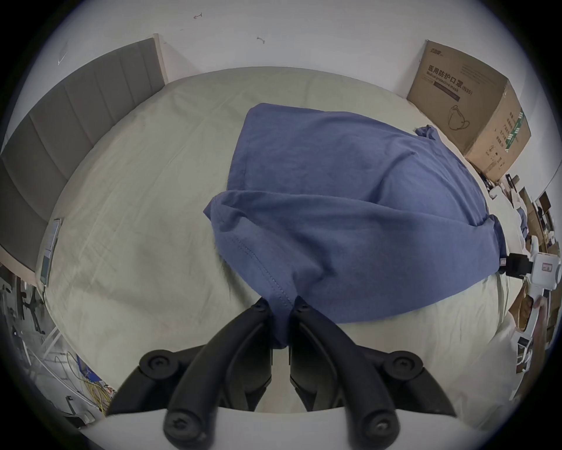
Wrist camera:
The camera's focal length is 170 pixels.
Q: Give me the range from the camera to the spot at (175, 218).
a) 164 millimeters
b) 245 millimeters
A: a
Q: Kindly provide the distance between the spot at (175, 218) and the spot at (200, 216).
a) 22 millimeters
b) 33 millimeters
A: b
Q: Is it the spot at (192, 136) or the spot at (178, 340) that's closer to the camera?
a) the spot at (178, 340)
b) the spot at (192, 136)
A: a
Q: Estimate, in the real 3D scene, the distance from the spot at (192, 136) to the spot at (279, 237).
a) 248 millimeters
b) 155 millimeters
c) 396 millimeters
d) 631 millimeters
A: a
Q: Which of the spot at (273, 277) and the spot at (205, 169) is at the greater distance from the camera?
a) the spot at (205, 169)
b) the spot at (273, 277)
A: a
